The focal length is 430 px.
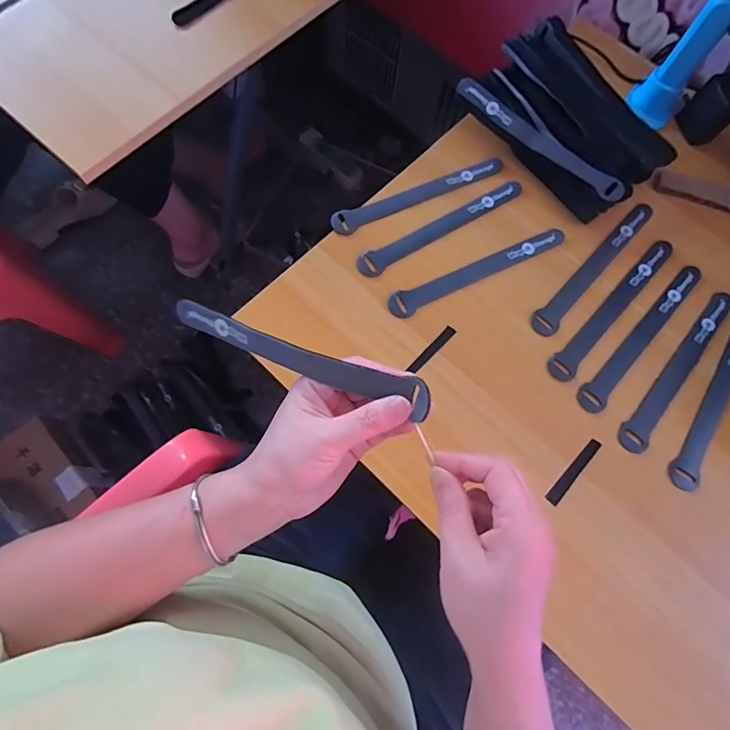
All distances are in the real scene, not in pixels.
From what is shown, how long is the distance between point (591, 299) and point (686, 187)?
8.12 inches

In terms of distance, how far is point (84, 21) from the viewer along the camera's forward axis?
1.603 ft

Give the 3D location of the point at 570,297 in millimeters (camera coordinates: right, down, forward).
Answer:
(207, -68, 432)

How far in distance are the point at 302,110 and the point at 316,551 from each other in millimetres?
1119

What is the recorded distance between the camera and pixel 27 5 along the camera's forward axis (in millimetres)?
489

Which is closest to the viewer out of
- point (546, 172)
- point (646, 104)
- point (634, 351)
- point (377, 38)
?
point (634, 351)

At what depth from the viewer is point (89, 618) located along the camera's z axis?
262 millimetres

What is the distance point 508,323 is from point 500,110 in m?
0.244

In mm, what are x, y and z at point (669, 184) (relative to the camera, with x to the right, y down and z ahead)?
(352, -209, 494)

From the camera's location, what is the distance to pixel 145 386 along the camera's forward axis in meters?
0.762

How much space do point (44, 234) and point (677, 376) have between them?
1.174 meters

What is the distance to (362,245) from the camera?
43.6cm

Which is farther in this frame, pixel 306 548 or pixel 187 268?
pixel 187 268

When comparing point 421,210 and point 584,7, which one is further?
point 584,7

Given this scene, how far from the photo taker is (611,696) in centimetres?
34.0

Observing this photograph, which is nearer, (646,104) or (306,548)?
(306,548)

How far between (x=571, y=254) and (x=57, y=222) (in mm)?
1052

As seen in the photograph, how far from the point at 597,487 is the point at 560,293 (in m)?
0.189

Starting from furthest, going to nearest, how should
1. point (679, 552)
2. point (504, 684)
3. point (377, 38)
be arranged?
point (377, 38) > point (679, 552) > point (504, 684)

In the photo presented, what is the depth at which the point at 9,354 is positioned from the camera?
88.9cm

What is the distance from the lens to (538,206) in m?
0.467

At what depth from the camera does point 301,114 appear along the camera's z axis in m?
1.129

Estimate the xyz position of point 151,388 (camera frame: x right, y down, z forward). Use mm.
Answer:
(-385, 42, 771)
